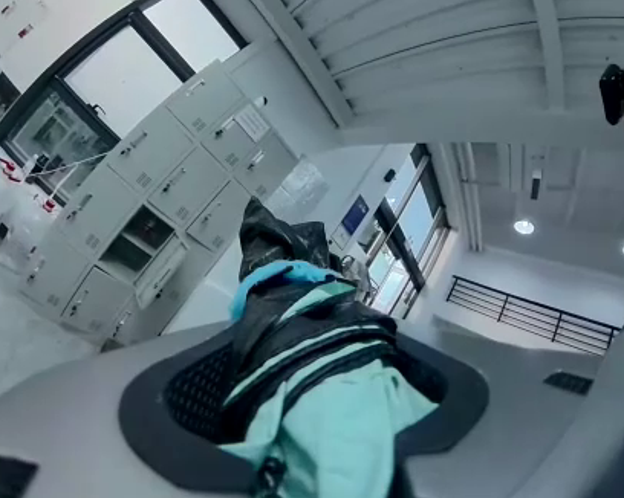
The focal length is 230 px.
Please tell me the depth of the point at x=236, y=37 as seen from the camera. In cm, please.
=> I'd estimate 157.3cm.
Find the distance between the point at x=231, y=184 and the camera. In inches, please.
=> Looks like 53.6in.
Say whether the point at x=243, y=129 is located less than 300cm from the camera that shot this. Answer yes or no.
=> Yes
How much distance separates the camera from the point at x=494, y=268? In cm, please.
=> It's about 582.5cm away.
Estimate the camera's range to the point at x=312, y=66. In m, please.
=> The depth is 1.756m.
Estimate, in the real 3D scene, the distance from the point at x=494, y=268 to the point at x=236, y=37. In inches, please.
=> Approximately 306.7in.
